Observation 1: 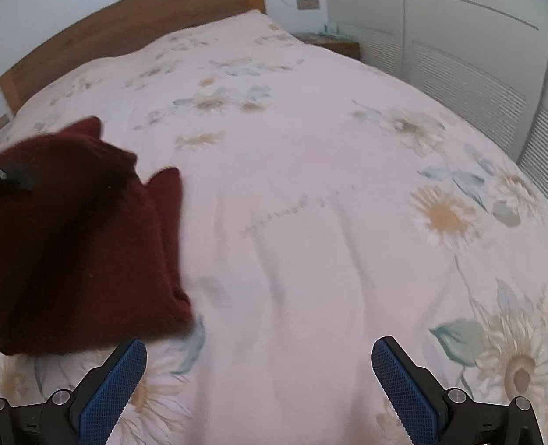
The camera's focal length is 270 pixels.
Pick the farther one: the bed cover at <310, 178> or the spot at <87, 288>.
The bed cover at <310, 178>
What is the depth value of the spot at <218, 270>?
0.238 metres
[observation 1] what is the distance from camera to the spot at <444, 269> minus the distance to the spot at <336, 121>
-0.182 metres
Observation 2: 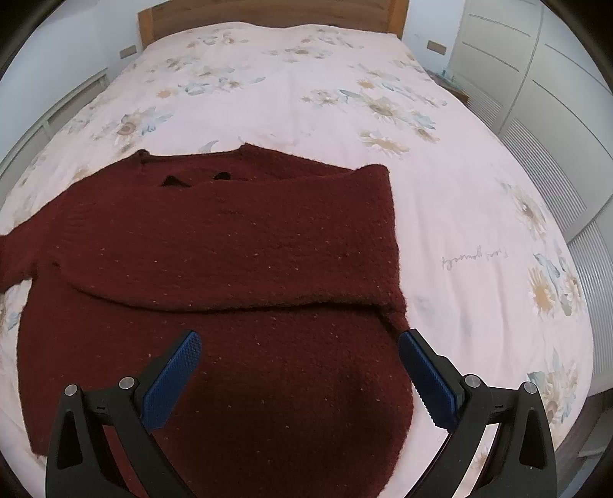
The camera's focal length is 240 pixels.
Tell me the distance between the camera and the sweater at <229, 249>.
0.216 metres
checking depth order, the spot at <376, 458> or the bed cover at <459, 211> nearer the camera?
The spot at <376, 458>
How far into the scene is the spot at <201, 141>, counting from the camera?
0.310 metres
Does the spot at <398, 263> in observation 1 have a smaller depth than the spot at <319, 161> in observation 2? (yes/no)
Yes
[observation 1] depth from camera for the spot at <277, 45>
0.899 metres
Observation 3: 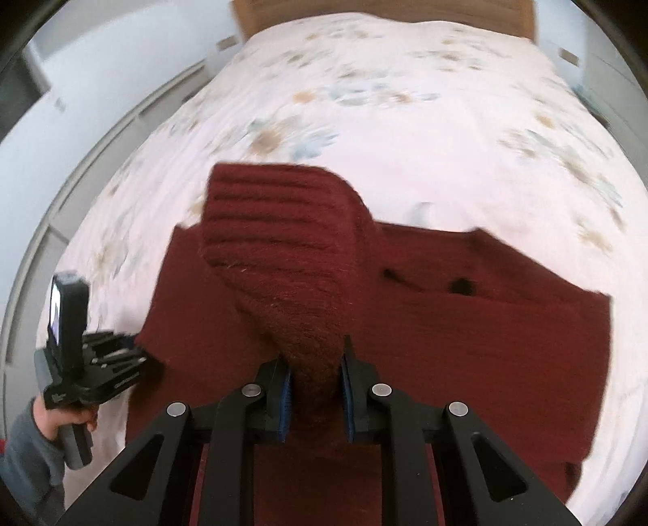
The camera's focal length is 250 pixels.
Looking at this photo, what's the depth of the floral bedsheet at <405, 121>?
0.335 metres
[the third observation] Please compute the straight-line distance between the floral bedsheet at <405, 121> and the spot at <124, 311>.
0.522 metres
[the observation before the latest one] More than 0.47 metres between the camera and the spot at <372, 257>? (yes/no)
No
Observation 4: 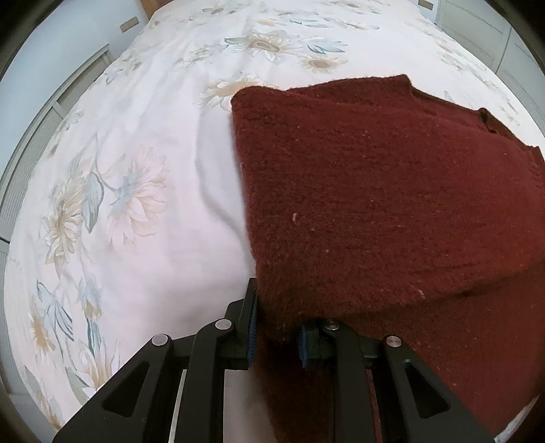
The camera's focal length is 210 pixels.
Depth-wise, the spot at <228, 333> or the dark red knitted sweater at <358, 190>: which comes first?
The spot at <228, 333>
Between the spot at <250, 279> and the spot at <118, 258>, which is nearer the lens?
The spot at <250, 279>
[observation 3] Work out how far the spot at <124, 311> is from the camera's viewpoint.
0.278 metres
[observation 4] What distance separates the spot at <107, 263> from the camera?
0.130 metres
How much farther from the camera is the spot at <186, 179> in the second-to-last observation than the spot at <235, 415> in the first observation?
0.231 metres
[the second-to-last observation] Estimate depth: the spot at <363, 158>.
0.303 metres
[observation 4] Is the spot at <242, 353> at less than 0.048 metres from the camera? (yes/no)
No
